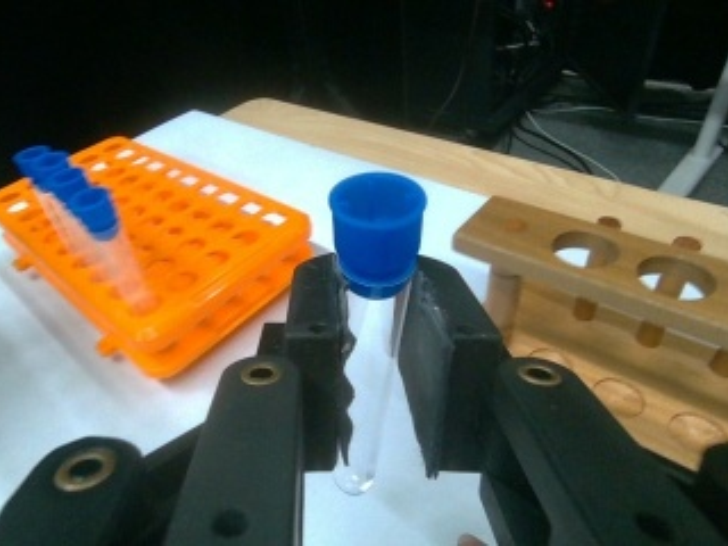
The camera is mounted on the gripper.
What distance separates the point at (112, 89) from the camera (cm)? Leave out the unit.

107.2

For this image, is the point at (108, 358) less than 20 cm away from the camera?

No.

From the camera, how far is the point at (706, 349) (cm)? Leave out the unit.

23.7

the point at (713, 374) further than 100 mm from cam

Yes.

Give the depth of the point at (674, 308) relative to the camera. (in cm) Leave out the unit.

16.6

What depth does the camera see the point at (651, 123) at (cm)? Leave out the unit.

172.1

